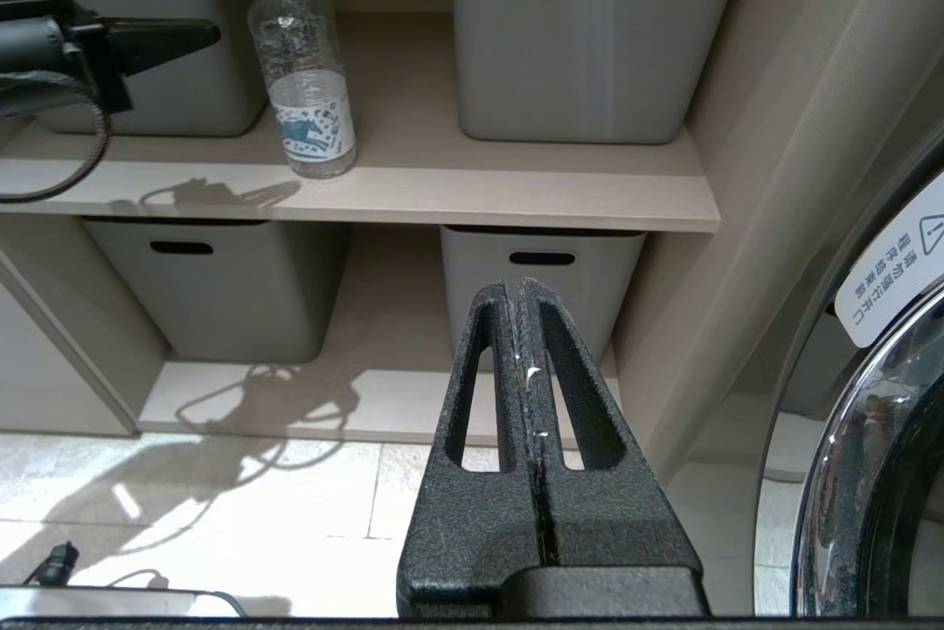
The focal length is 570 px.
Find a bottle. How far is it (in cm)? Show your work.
Pixel: (303, 87)
Opposite edges: (267, 93), (345, 79)
Span in pixels = sqrt((345 - 267)**2 + (93 - 79)**2) = 79 px
True span ~ 7.0 cm
Depth = focal length * true span / span in pixels = 570 * 7.0 / 79 = 50.5 cm
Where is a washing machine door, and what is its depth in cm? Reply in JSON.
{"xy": [912, 454], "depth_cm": 31.8}
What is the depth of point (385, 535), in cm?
78.0
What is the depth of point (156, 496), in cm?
81.2
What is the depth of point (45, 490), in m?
0.815
